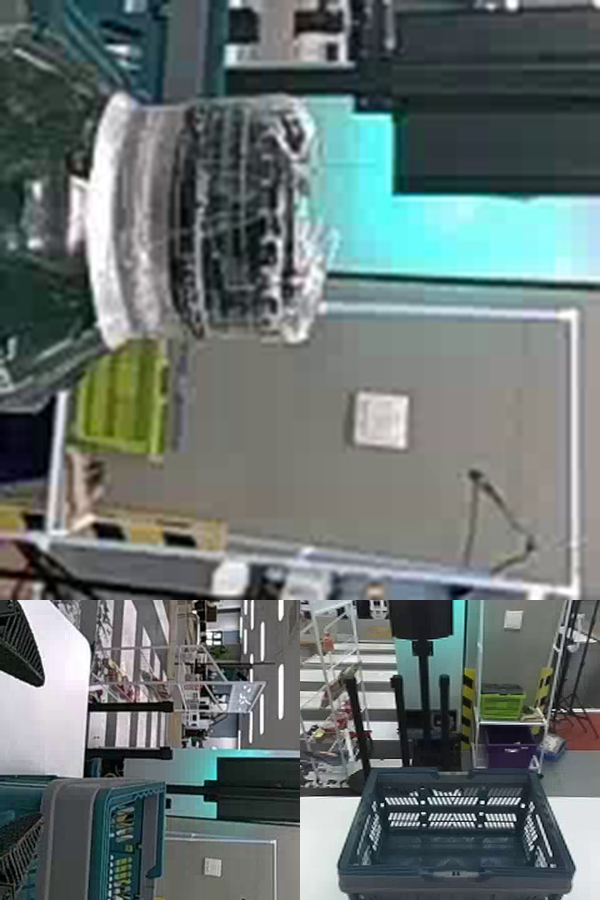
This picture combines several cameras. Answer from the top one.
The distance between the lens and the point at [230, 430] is 7.4 ft.
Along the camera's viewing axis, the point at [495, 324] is 7.3 ft out.
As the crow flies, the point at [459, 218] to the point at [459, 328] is 0.9 ft.
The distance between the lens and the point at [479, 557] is 7.2 ft.
